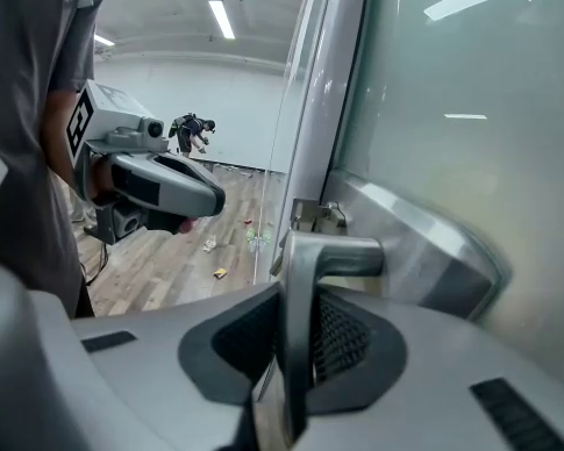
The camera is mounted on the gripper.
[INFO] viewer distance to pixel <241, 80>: 11 ft.
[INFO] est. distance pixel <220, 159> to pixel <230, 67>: 8 ft.
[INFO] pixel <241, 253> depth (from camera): 5 ft.
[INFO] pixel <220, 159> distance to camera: 13 ft.
